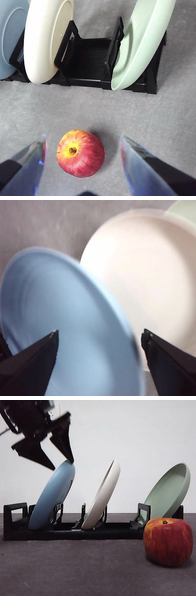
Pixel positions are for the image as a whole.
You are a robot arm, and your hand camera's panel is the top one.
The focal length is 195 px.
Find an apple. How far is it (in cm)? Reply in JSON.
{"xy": [81, 153], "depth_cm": 27.6}
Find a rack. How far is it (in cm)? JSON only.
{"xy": [89, 61], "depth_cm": 42.3}
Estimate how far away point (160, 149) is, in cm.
30.0
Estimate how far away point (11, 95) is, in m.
0.472
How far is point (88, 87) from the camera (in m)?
0.399
